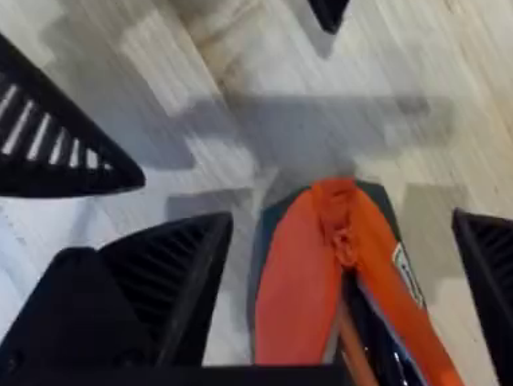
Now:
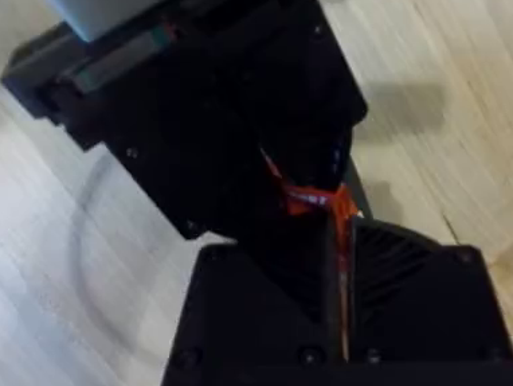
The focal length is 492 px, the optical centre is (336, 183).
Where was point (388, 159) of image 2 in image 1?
[423, 198]
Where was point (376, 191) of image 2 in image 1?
[408, 229]
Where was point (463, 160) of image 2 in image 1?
[497, 205]
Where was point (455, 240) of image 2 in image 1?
hidden
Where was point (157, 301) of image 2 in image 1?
hidden
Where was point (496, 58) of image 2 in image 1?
out of view
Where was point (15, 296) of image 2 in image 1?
hidden
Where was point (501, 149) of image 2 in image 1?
out of view
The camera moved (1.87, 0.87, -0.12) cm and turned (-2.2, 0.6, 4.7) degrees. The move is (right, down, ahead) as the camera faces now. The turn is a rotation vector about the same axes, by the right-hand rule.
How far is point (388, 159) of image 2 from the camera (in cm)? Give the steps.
Match in image 1: (423, 198)
Lens distortion: small
Without the rotation = (423, 198) rotated by (2.2, -0.6, -4.7) degrees = (418, 172)
Parallax in x = 418 - 388 = 30 px
Pixels from centre = 418 - 336 = 82 px
Depth = (focal length * move right - pixels from centre * move ahead) / parallax = (492 * 1.87 - 82 * (-0.12)) / 30 = (920.04 - (-9.84)) / 30 = 929.88 / 30 = 31.0 cm
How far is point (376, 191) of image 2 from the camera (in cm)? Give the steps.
Match in image 1: (408, 229)
Lens distortion: small
Without the rotation = (408, 229) rotated by (2.2, -0.6, -4.7) degrees = (405, 204)
Parallax in x = 405 - 376 = 29 px
Pixels from centre = 405 - 336 = 69 px
Depth = (focal length * move right - pixels from centre * move ahead) / parallax = (492 * 1.87 - 69 * (-0.12)) / 29 = (920.04 - (-8.28)) / 29 = 928.32 / 29 = 32.0 cm
